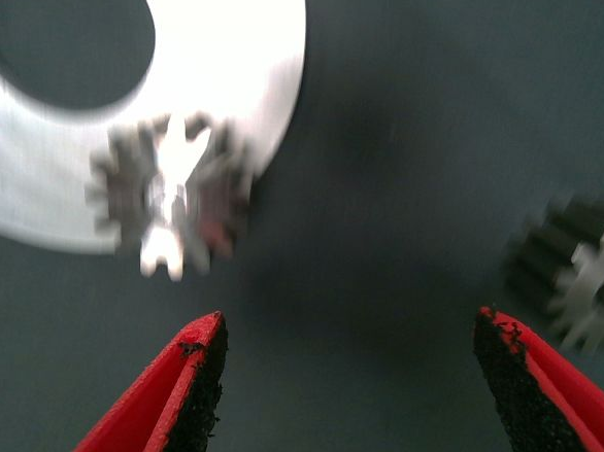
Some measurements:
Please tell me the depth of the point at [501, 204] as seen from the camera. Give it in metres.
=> 0.148 metres
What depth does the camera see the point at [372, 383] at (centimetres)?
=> 17.2 centimetres
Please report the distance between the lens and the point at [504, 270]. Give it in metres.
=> 0.157 metres
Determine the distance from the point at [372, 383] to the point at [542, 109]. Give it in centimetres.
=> 12.8 centimetres
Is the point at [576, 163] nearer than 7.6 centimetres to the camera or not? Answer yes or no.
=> no
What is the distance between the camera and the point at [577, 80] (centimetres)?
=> 13.3 centimetres
